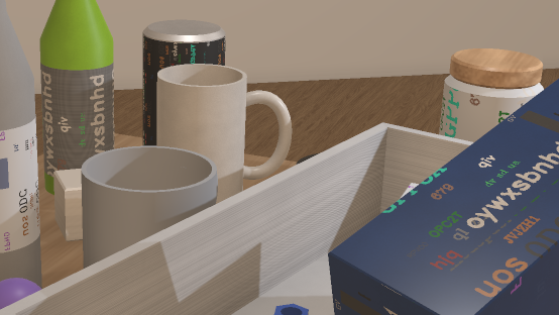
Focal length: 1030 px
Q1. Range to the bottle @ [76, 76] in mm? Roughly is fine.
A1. 759 millimeters or so.

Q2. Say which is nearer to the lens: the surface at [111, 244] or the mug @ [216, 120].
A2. The surface at [111, 244] is nearer.

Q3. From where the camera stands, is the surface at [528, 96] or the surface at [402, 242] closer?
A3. That would be the surface at [402, 242].

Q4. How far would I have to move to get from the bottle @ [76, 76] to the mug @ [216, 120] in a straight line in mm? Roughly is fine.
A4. Roughly 112 millimeters.

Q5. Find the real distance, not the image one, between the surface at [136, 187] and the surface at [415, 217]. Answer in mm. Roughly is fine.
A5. Straight line: 255 millimeters.

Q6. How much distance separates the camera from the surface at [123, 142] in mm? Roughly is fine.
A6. The surface at [123, 142] sits about 923 millimeters away.

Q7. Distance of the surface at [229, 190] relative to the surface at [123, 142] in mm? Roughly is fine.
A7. They're about 191 millimeters apart.

